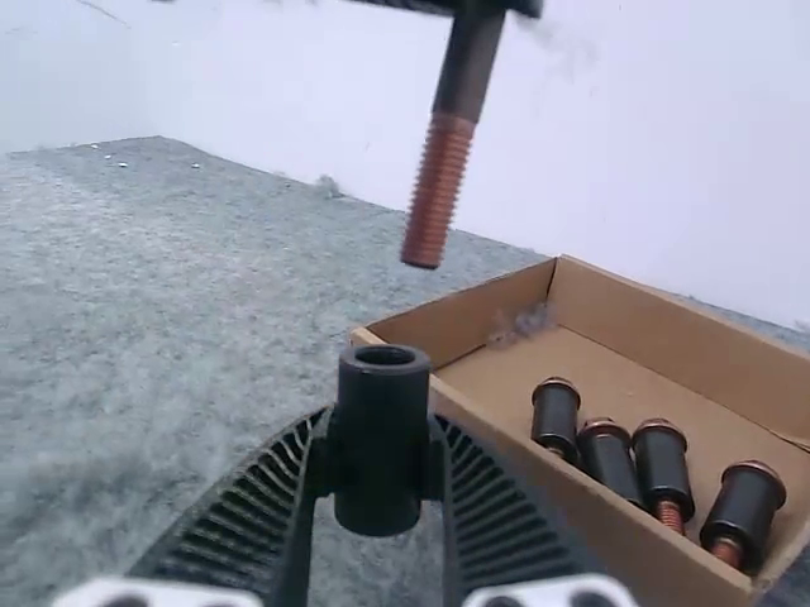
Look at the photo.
Q: What is the maximum extent of the black sleeve? Roughly is fine.
A: 41mm
Q: Before I do anything, I need to know how wide the black sleeve is. Roughly is fine.
A: 21mm
Q: Which is nearer to us in this shot, the black sleeve or the box?
A: The black sleeve
Q: For the log: distance between the black sleeve @ (382,424) and the box @ (709,354)? Roughly is fine.
A: 242mm
